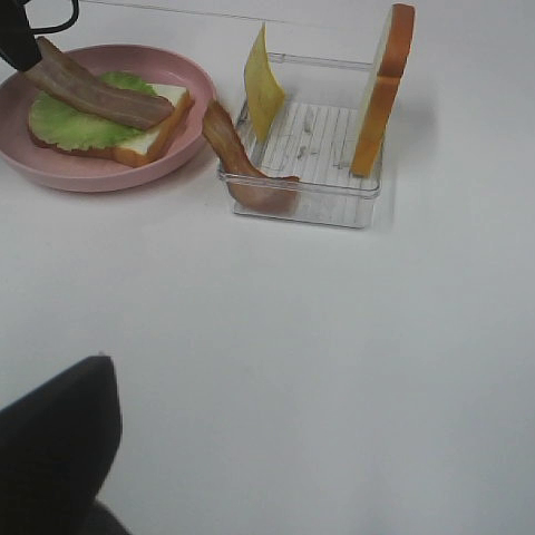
Query: In the image, to point at the white bread slice seen at [396, 41], up or down for the end effector?
Result: Should be up.
Query: Relative to my gripper, is the white bread slice seen at [396, 41] on the left or the right?
Result: For the white bread slice seen at [396, 41], it's right.
Query: After going 10 centimeters forward, am I still short of the white bread slice seen at [396, 41]? Reply YES or NO.
Result: YES
